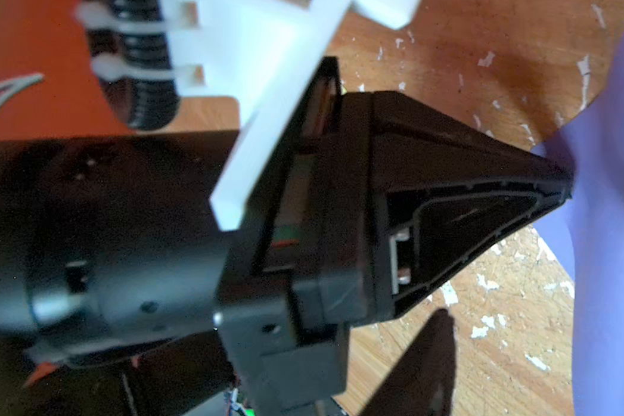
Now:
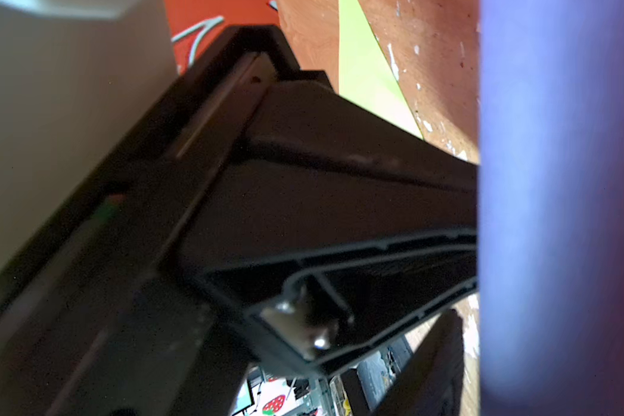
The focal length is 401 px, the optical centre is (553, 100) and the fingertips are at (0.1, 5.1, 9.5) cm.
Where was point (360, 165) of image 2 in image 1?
[449, 139]
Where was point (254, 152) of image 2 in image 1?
[386, 128]
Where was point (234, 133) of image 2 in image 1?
[366, 118]
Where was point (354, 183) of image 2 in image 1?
[451, 152]
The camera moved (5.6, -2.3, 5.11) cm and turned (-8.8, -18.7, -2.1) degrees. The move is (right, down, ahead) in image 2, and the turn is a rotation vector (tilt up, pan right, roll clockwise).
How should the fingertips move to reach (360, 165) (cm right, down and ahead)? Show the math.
Match in image 1: (449, 139)
Lens distortion: small
With the camera's turn undone = (449, 139) rotated by (8.8, 18.7, 2.1) degrees = (582, 75)
Disparity in x = 582 - 360 = 222 px
Pixels from centre = 582 - 553 = 29 px
Depth = (focal length · move right - pixels from centre · move ahead) / disparity = (401 · 5.6 - 29 · 5.11) / 222 = (2245.6 - 148.19) / 222 = 2097.41 / 222 = 9.4 cm
Right of the camera = (x - centre x) · depth / focal length = (360 - 553) · 9.4 / 401 = -4.5 cm
Down from the camera = (y - centre y) · depth / focal length = (165 - 100) · 9.4 / 401 = 1.5 cm
From the fingertips = (right, down, depth) - fingertips = (-4.5, 1.5, 9.4) - (0.1, 5.1, 9.5) = (-4.6, -3.6, -0.1) cm
Would closing now pinch that exact spot? no
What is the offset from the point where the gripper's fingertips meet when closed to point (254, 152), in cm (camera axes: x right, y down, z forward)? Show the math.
Match in image 1: (386, 128)
Lens distortion: small
With the camera's turn undone = (386, 128) rotated by (8.8, 18.7, 2.1) degrees = (526, 63)
Disparity in x = 526 - 254 = 272 px
Pixels from centre = 526 - 553 = -27 px
Depth = (focal length · move right - pixels from centre · move ahead) / disparity = (401 · 5.6 - (-27) · 5.11) / 272 = (2245.6 - (-137.97)) / 272 = 2383.57 / 272 = 8.8 cm
Right of the camera = (x - centre x) · depth / focal length = (254 - 553) · 8.8 / 401 = -6.6 cm
Down from the camera = (y - centre y) · depth / focal length = (152 - 100) · 8.8 / 401 = 1.1 cm
From the fingertips = (right, down, depth) - fingertips = (-6.6, 1.1, 8.8) - (0.1, 5.1, 9.5) = (-6.7, -4.0, -0.7) cm
Would closing now pinch that exact spot? no
